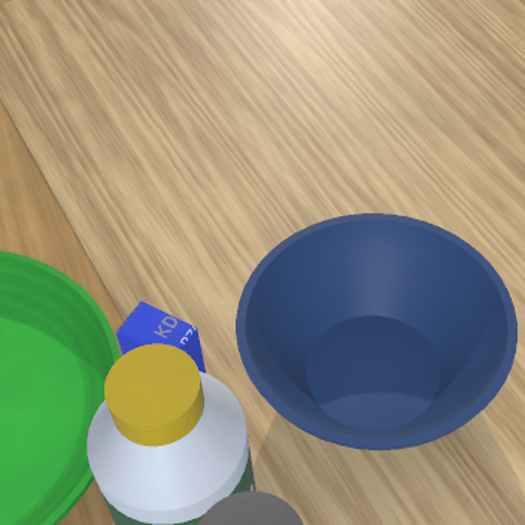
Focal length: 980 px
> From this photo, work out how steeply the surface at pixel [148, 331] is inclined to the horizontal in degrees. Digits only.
0
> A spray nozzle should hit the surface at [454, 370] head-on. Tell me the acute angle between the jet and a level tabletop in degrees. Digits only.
38
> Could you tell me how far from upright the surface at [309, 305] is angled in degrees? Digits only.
36
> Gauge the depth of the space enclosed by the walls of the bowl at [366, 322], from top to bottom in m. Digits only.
0.040
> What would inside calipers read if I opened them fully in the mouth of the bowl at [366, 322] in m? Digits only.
0.108
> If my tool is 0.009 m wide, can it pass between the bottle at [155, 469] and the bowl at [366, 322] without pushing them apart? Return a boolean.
true
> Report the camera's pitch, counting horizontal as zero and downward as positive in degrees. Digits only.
52
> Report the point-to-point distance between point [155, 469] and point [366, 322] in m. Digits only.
0.160
